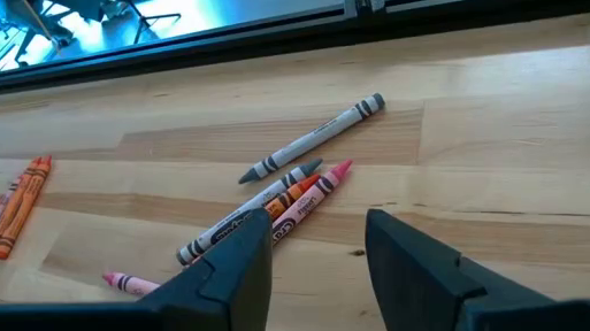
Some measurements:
Operator: Suppose a detector swapped the horizontal pixel positions of the orange crayon at [7, 241] and the pink crayon at [300, 208], with x growing rightward. Would the x-value it gives the orange crayon at [7, 241] be too small or too large?
Robot: too large
Operator: Sorting the pink crayon at [300, 208] and the orange crayon at [7, 241] by pixel x in descending order, which comes first, the orange crayon at [7, 241] or the pink crayon at [300, 208]?
Robot: the pink crayon
